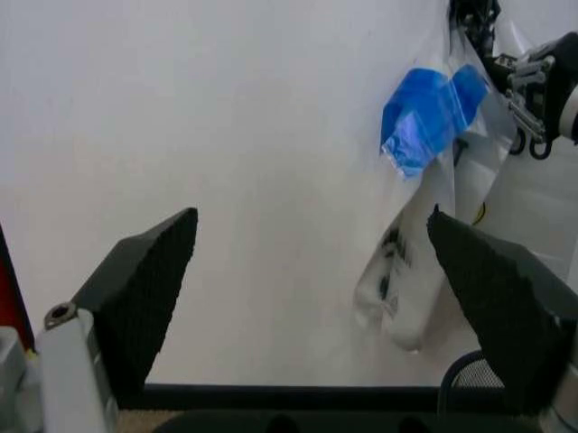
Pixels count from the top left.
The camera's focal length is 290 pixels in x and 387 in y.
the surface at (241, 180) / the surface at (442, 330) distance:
0.417 m
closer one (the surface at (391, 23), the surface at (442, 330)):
The surface at (391, 23)
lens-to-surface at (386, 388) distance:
0.598 m
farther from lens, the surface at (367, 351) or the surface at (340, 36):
The surface at (367, 351)
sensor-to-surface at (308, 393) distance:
0.605 m
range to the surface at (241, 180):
0.499 m
